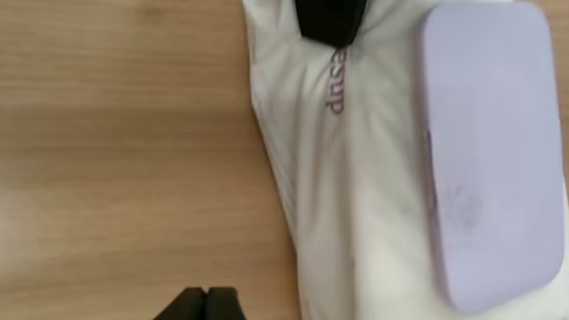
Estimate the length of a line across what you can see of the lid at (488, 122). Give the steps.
Physical span: about 11.6 cm
Edges: (477, 1), (505, 301)
Span in pixels = sqrt((505 - 477)^2 + (301 - 1)^2) = 301 px
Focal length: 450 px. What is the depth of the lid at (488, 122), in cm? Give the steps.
Depth = focal length * physical span / span in pixels = 450 * 11.6 / 301 = 17.3 cm
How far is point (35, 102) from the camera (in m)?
0.184
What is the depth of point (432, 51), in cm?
16.3
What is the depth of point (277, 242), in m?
0.223
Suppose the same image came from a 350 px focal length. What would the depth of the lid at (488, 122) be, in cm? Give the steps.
Depth = focal length * physical span / span in pixels = 350 * 11.6 / 301 = 13.5 cm
